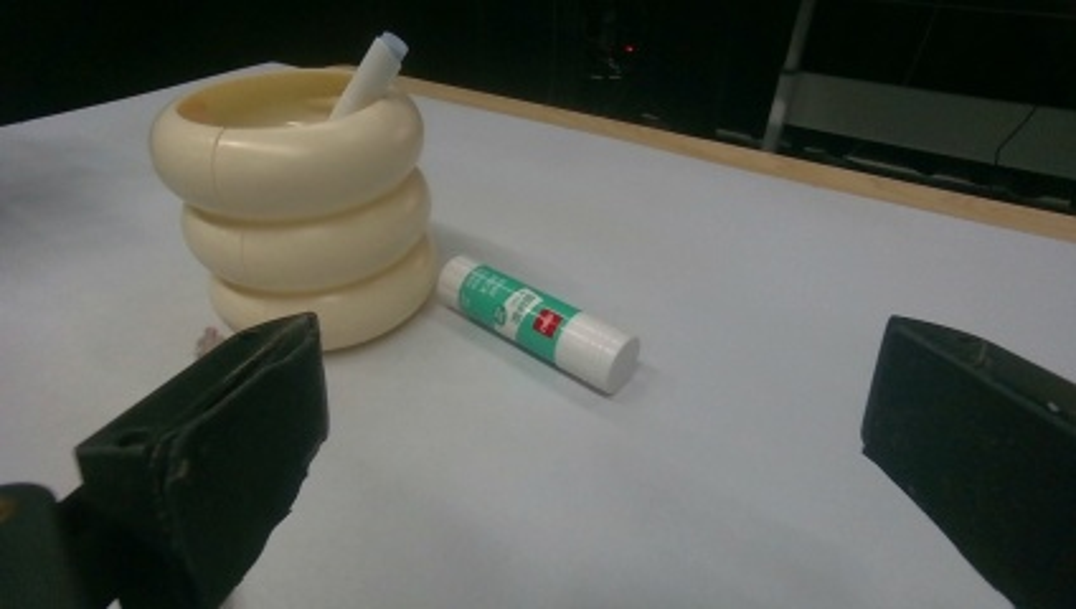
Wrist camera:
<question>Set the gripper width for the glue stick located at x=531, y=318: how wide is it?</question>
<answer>0.025 m</answer>
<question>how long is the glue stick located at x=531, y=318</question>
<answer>0.099 m</answer>
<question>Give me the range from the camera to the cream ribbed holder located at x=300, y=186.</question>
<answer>0.190 m</answer>
